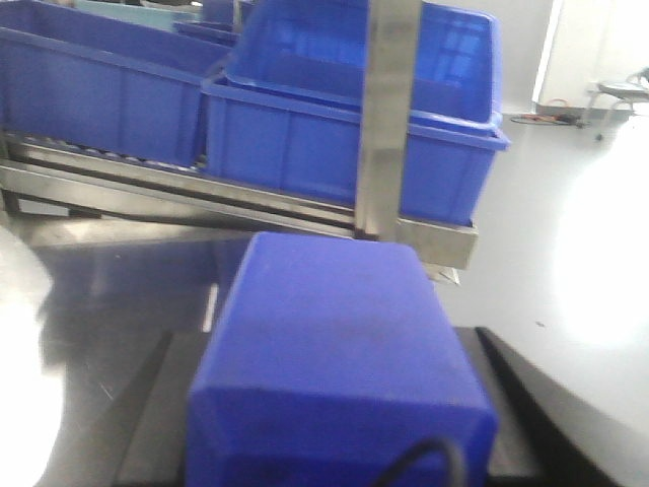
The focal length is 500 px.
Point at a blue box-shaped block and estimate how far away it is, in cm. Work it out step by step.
Location: (335, 365)
Edge pixels: (202, 360), (466, 360)
Size in the image = 466 − 202 = 264 px
Actual size ≈ 4.1 cm
Distance from the camera = focal length × actual size / size in the image = 500 × 4.1 / 264 = 7.8 cm
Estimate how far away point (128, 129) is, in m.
0.87
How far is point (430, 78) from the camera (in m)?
1.03
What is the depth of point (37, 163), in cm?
82.2
